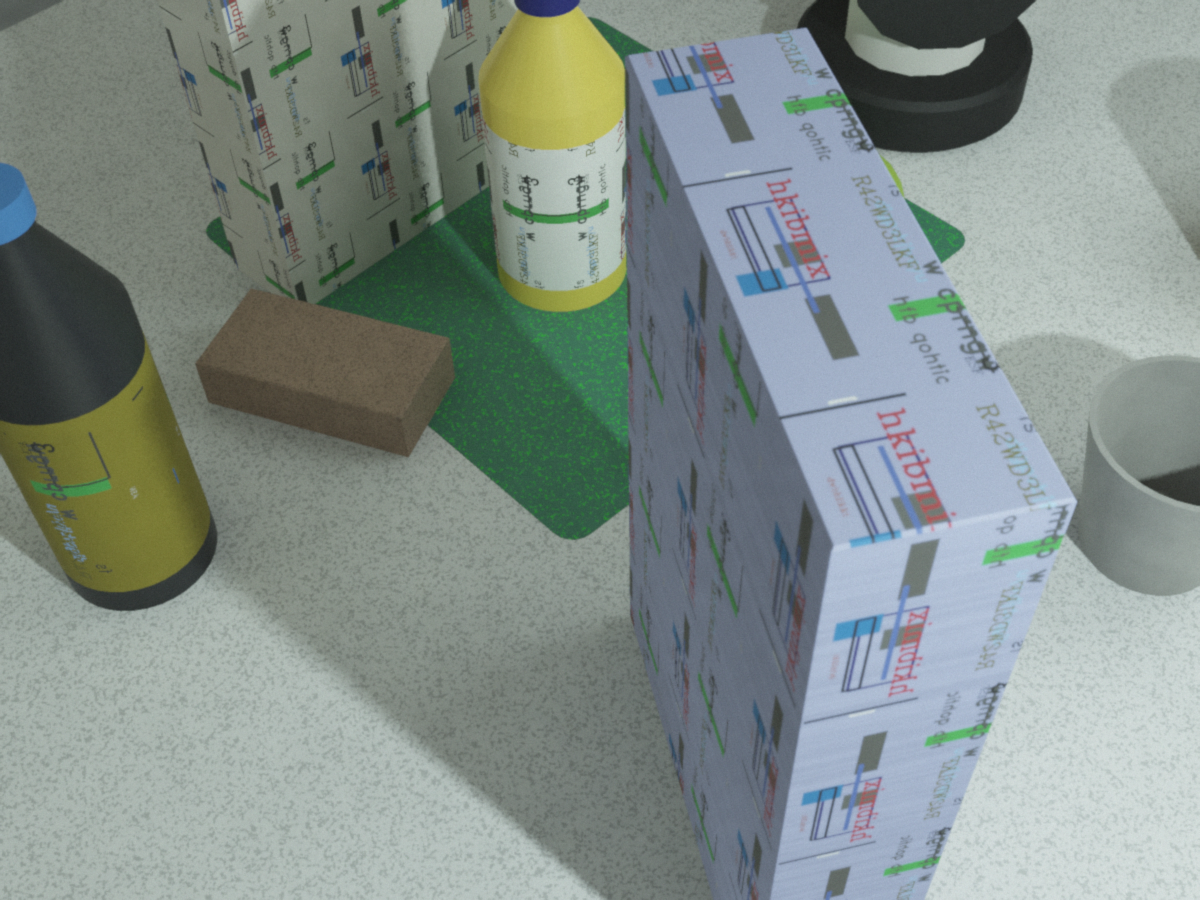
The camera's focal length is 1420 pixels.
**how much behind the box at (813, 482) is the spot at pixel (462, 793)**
26.6 centimetres

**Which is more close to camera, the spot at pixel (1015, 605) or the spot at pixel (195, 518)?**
the spot at pixel (1015, 605)

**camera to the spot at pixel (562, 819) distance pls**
55.6 centimetres

